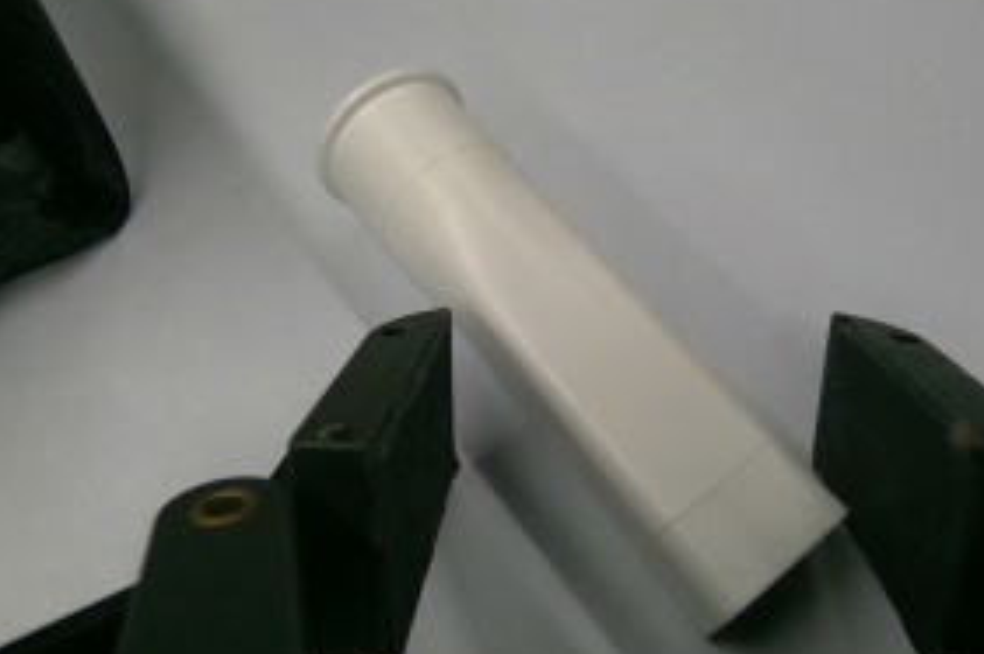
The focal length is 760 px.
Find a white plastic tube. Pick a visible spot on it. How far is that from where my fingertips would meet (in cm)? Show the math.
Where the fingertips would meet: pixel (622, 355), depth ≈ 11.2 cm
White plastic tube: pixel (730, 512), depth ≈ 8.7 cm
Ahead = object depth - fingertip depth = 8.7 - 11.2 = -2.5 cm
Right of the fingertips ≈ 1.0 cm
Down from the fingertips ≈ 1.7 cm
Straight-line distance = √(ahead² + right² + down²) = √((-2.5)² + 1.0² + 1.7²) = 3.2 cm
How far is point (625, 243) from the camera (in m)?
0.131
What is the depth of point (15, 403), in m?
0.117
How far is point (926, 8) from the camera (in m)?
0.160
